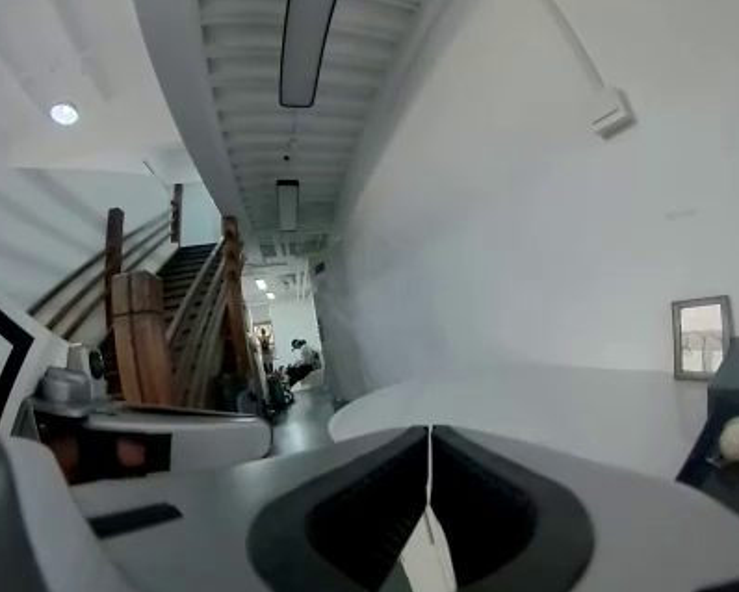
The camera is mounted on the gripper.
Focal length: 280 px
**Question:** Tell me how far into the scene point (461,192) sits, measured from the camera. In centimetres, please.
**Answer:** Somewhere near 98.6cm.

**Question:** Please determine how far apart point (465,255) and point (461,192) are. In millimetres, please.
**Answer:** roughly 247mm

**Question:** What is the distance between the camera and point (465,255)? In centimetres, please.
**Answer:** Close to 101.6cm.

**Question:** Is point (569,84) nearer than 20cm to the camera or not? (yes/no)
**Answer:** no

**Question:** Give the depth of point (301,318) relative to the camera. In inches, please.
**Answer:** Its depth is about 159.0in.

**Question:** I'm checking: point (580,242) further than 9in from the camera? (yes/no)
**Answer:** yes

